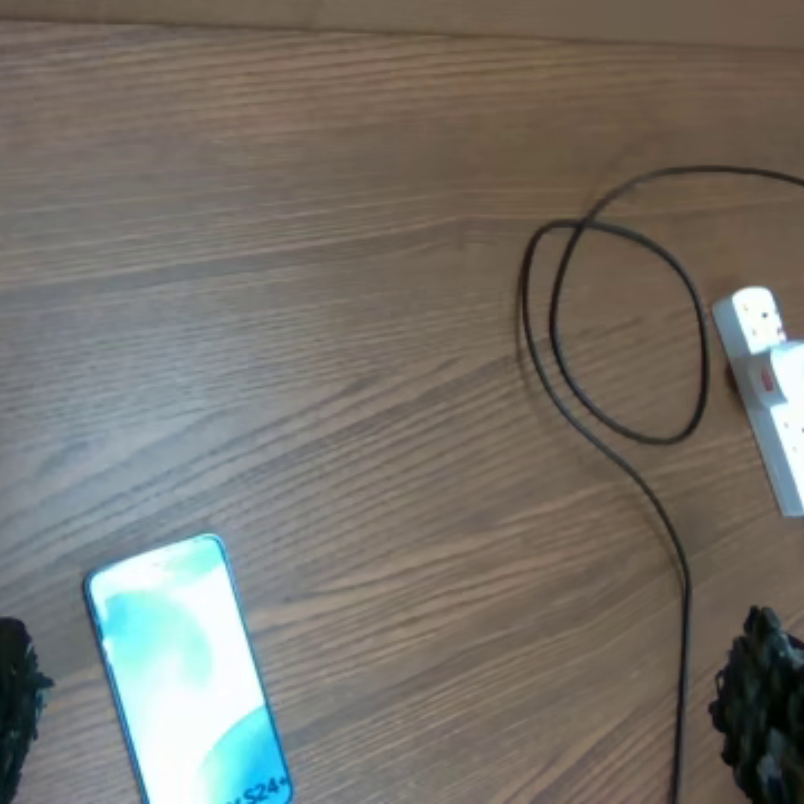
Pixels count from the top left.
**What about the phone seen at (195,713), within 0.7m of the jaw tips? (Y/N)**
Y

